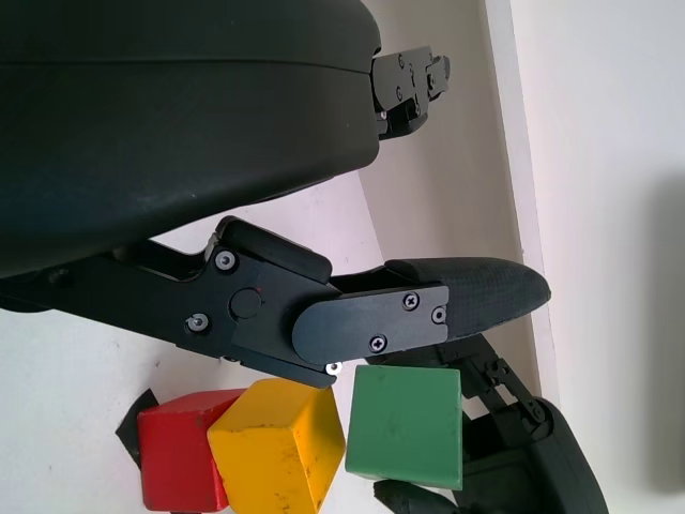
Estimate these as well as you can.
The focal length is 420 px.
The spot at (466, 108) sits 61.5 centimetres from the camera.
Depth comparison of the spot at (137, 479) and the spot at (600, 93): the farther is the spot at (600, 93).
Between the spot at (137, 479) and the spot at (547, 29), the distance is 68.2 centimetres.
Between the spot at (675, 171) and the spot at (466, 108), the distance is 33.1 centimetres.
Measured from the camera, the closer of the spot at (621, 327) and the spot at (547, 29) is the spot at (547, 29).
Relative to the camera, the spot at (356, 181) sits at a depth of 68.6 centimetres.
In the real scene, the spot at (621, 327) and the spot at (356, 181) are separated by 53.4 centimetres, point to point.
